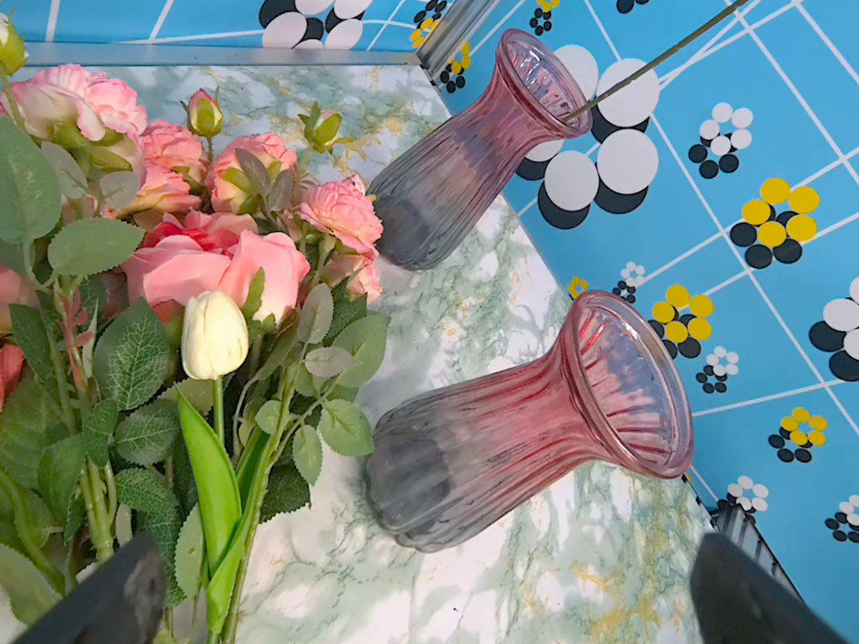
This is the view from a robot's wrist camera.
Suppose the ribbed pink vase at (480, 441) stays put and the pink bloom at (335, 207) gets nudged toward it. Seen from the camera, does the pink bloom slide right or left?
Right.
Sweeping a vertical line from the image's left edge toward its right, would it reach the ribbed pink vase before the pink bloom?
No.
